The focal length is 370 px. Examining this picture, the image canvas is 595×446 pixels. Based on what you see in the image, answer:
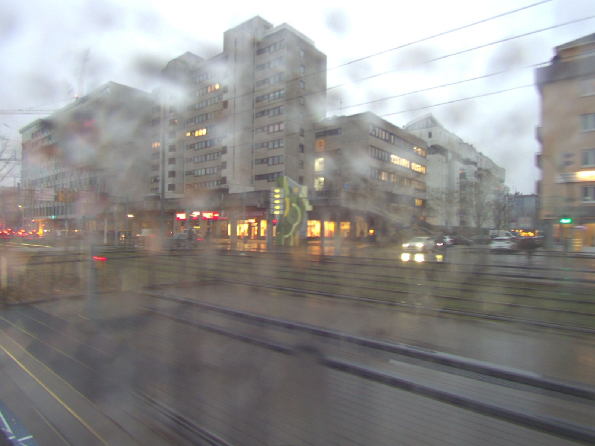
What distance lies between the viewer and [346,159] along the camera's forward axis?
208ft

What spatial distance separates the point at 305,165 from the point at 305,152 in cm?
243

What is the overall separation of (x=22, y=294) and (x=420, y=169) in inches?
3119

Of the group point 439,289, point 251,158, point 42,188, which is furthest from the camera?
point 251,158

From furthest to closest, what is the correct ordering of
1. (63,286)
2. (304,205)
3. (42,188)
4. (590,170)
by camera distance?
(42,188) → (304,205) → (590,170) → (63,286)

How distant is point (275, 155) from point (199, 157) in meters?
23.7

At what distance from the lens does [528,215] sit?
108ft

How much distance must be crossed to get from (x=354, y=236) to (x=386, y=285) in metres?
47.3

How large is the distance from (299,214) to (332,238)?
17.1m

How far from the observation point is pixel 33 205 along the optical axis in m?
50.8

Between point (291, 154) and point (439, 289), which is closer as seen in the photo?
point (439, 289)

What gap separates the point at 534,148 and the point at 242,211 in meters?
34.3

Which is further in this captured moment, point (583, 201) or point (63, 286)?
point (583, 201)

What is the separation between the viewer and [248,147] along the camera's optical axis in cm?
6708

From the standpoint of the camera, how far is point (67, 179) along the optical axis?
53463 mm

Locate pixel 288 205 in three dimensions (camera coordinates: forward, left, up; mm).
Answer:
(44616, 1046, 2042)

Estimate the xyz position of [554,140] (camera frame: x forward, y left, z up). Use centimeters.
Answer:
(3079, -2099, 657)

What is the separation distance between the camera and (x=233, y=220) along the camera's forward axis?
53125mm

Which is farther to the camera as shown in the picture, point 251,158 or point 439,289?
point 251,158

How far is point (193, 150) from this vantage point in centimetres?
7843

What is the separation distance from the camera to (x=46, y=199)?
51.7 metres

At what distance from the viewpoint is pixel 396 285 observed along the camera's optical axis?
10.6 metres

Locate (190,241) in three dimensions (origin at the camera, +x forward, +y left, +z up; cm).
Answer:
(3223, 938, -159)
